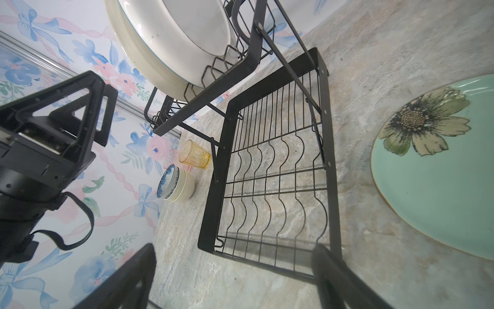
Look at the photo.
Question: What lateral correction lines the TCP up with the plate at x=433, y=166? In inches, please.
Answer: 10.2 in to the right

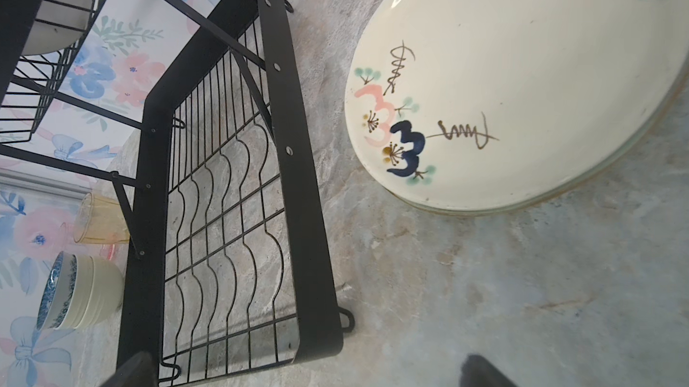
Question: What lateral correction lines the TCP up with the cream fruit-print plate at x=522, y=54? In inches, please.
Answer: 5.5 in to the right

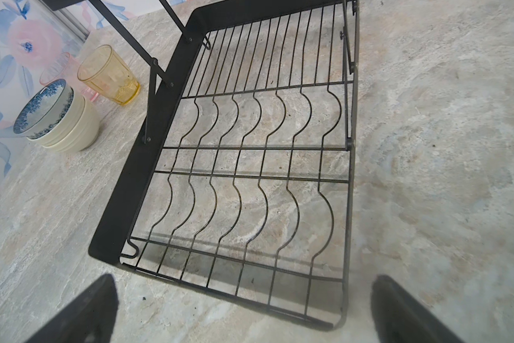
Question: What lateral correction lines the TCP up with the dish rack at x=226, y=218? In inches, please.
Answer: 0.8 in to the left

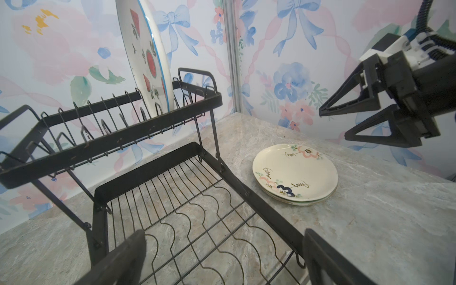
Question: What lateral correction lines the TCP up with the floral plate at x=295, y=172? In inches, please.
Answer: 7.5 in to the right

